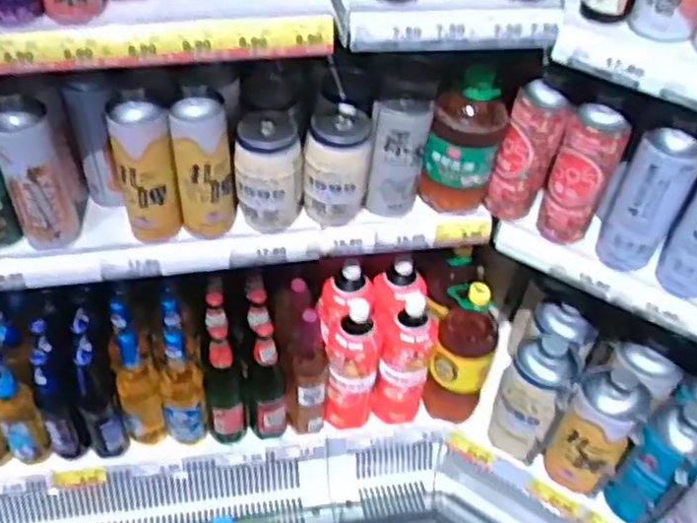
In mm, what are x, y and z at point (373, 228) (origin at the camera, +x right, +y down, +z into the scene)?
(39, -53, 1124)

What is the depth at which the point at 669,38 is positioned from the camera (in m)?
0.899

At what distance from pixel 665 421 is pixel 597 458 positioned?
0.137 metres

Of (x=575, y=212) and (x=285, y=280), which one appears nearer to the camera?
(x=575, y=212)

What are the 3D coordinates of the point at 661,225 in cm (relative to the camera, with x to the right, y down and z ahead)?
(45.8, -5.3, 105.1)

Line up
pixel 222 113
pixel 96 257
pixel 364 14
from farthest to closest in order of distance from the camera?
pixel 96 257, pixel 222 113, pixel 364 14

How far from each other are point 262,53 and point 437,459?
3.115 ft

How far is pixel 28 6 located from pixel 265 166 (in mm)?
370

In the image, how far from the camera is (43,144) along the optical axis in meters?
0.902

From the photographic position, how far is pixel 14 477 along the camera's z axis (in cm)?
122.3

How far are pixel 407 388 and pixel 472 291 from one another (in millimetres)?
257

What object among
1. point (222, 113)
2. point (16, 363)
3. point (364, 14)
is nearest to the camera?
point (364, 14)

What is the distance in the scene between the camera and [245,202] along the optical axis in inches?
40.44

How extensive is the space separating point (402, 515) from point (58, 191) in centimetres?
92.9

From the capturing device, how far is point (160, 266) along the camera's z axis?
1047 millimetres

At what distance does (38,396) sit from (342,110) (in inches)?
27.43

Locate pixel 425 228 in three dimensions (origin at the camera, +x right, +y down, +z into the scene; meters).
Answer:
(0.123, -0.052, 1.122)

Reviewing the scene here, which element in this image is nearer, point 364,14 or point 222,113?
point 364,14

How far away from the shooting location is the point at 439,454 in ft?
4.642

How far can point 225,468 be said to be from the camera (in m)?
1.289

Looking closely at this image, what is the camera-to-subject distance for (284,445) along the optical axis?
1.316m

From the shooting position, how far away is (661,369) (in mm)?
1295

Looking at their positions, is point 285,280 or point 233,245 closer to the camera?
point 233,245
